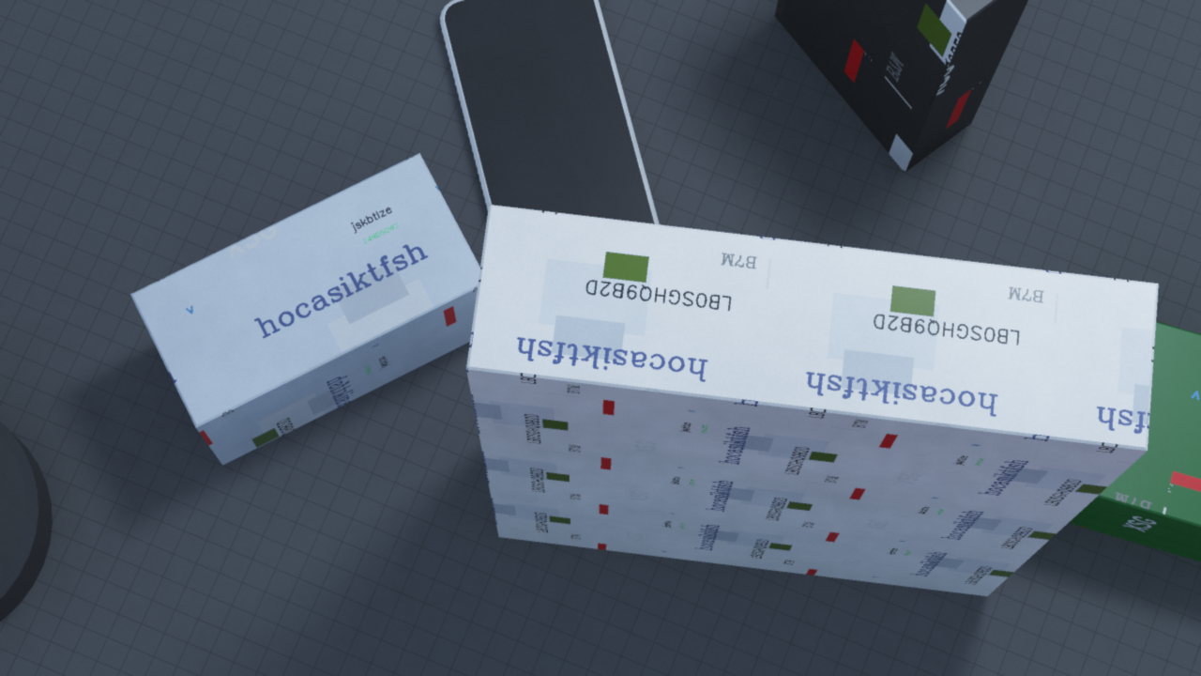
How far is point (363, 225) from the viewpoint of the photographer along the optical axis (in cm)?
97.9

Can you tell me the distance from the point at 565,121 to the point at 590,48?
3.6 centimetres

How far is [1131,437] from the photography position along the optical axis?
2.397 ft

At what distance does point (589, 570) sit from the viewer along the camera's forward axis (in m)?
1.021

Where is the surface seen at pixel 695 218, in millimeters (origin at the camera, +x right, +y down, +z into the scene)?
(41, -52, 1060)

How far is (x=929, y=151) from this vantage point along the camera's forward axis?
41.76 inches

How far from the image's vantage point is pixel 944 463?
0.781 m

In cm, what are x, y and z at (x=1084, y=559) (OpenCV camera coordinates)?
(20.3, 9.3, 102.4)

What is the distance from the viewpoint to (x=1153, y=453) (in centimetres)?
97.3

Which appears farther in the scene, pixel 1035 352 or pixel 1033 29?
pixel 1033 29

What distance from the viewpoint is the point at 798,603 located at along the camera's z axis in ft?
3.340

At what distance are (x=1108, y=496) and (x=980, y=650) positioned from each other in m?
0.092

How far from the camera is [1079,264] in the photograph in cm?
105.6

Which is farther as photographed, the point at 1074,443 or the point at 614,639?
the point at 614,639

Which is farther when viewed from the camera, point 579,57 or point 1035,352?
point 579,57

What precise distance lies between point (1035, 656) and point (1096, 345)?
0.306 meters

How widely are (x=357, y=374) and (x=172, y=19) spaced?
196mm
